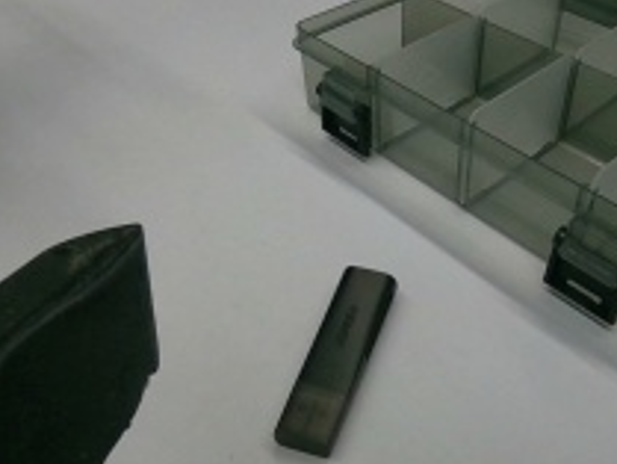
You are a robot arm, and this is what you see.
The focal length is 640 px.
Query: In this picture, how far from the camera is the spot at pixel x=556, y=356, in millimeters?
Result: 190 mm.
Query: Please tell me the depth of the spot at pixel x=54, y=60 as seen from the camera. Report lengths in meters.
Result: 0.346 m.
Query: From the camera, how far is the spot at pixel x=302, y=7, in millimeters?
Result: 376 mm.
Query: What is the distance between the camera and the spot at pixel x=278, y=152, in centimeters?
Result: 27.7 cm.
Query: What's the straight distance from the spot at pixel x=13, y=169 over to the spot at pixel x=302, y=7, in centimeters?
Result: 18.3 cm.
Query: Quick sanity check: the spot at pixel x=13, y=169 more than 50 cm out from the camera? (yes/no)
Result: No.
